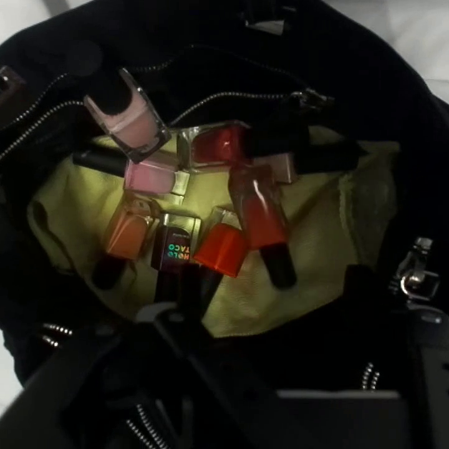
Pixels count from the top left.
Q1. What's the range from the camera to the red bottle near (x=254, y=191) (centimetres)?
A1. 28.9 centimetres from the camera.

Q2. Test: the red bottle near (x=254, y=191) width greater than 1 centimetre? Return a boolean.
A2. True

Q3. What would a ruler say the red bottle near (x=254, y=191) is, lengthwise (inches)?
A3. Roughly 3.3 inches at its longest.

